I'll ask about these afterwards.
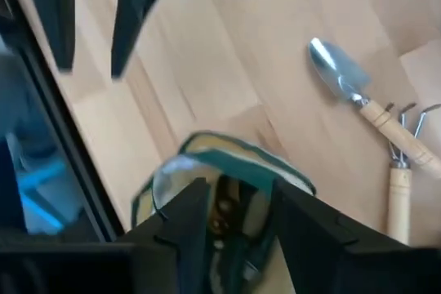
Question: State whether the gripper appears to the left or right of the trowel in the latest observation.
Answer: left

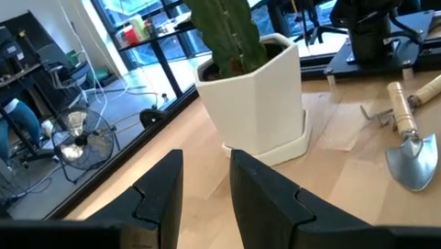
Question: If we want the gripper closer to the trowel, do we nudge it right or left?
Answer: right

